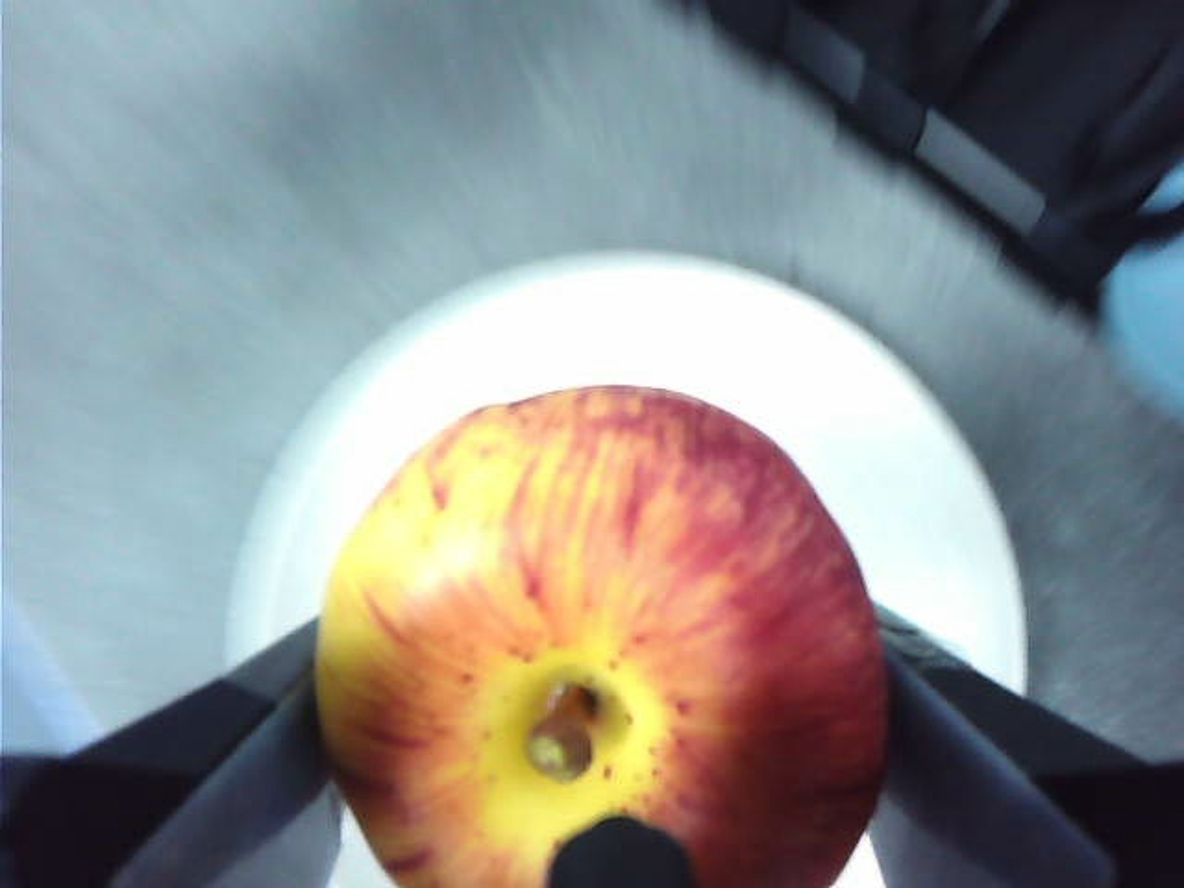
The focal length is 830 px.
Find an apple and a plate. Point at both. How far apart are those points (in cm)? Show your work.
Apple: at (602, 639), depth ≈ 9.2 cm
Plate: at (925, 481), depth ≈ 23.0 cm
Gap across the image ≈ 8.9 cm
Depth gap = 23.0 - 9.2 = 13.8 cm
Total distance = √(gap across the image² + depth gap²) = √(8.9² + 13.8²) = 16.4 cm
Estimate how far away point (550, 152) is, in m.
0.283
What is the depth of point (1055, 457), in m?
0.249
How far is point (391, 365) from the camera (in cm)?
25.9
